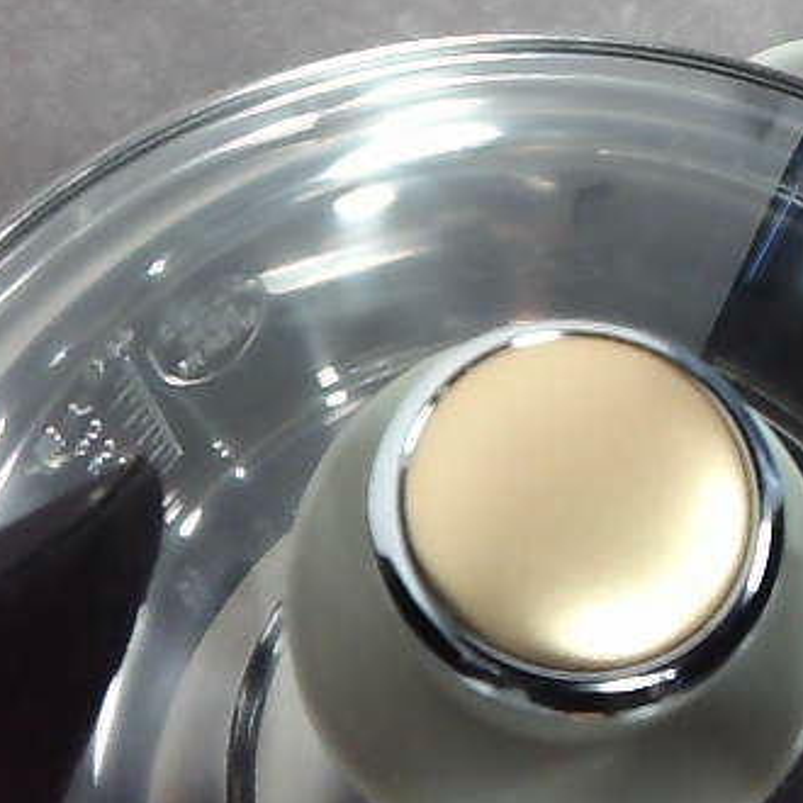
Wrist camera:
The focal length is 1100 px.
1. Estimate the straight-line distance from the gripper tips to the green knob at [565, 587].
roughly 1.5 centimetres
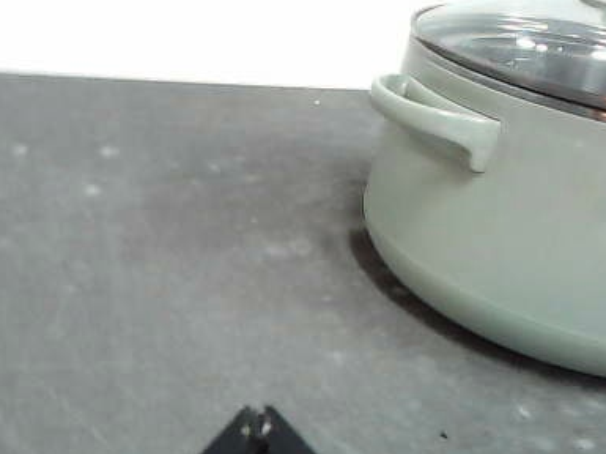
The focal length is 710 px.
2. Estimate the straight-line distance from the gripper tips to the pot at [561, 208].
roughly 23.4 centimetres
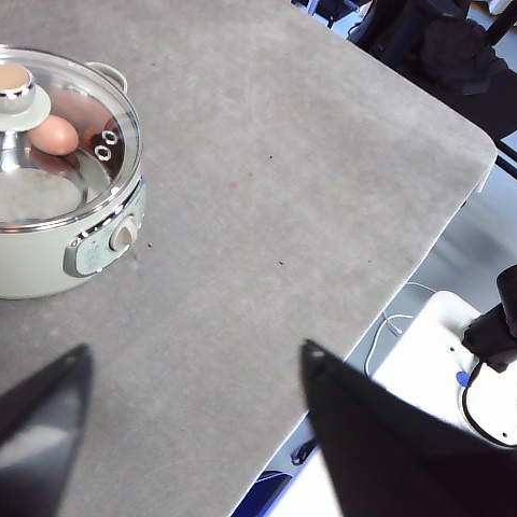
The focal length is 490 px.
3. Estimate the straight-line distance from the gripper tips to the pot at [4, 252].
roughly 33.1 centimetres
